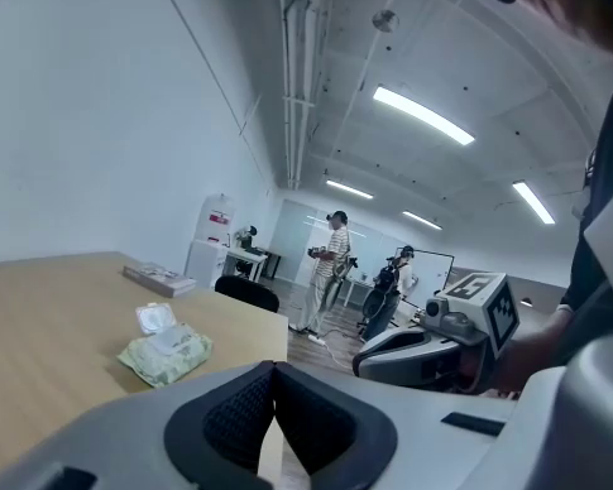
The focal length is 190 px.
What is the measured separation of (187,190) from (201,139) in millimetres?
433

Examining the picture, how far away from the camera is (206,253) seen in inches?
64.58

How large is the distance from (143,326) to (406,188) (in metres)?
5.828

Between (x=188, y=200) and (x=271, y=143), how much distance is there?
2.397 metres

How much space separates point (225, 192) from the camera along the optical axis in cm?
209.5

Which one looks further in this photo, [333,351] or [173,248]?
[333,351]

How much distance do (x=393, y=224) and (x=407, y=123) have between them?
263.0 cm

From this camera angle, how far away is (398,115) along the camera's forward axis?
9.718 ft

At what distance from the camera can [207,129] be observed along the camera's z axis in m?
1.347

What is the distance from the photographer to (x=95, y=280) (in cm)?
40.6

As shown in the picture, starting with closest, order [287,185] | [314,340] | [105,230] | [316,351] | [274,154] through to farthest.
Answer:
1. [105,230]
2. [316,351]
3. [314,340]
4. [274,154]
5. [287,185]

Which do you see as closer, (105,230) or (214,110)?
(105,230)

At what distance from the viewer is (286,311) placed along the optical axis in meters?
3.091

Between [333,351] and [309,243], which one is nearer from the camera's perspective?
[333,351]

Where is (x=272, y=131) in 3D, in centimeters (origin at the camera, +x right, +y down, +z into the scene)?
(-53.5, -199.9, 311.2)

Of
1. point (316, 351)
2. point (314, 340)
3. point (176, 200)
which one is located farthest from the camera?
point (314, 340)

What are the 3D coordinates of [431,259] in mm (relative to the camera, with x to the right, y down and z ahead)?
(2005, 190, 2872)

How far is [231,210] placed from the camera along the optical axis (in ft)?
5.928

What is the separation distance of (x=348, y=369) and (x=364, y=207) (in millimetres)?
4106

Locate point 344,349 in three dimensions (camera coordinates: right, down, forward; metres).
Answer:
(0.555, 1.398, 2.382)

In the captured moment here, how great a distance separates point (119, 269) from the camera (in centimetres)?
57.1

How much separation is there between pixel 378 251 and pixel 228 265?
3.848m

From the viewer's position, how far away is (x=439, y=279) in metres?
2.633
